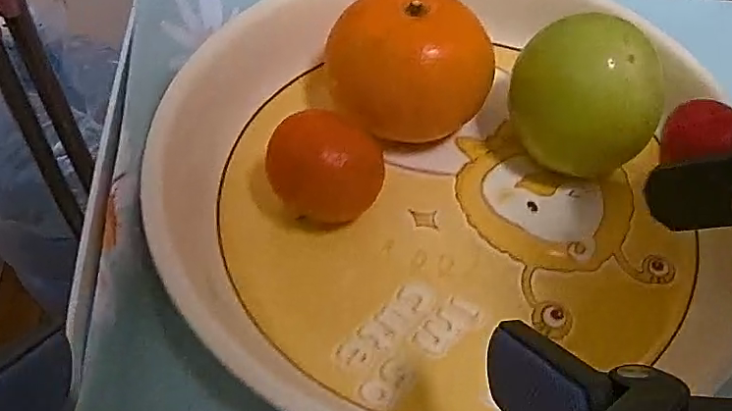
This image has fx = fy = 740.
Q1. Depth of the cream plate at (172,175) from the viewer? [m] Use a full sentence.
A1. Relative to the camera, the cream plate at (172,175) sits at a depth of 0.218 metres.

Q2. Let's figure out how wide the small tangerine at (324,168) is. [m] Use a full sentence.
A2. For the small tangerine at (324,168), the width is 0.037 metres.

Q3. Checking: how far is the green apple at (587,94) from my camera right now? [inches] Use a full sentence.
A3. The z-distance from the camera to the green apple at (587,94) is 8.1 inches.

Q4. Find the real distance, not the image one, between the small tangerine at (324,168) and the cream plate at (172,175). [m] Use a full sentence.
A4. The real-world distance between the small tangerine at (324,168) and the cream plate at (172,175) is approximately 0.045 metres.

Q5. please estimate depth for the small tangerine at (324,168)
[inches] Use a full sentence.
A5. In camera coordinates, the small tangerine at (324,168) has a depth of 8.3 inches.

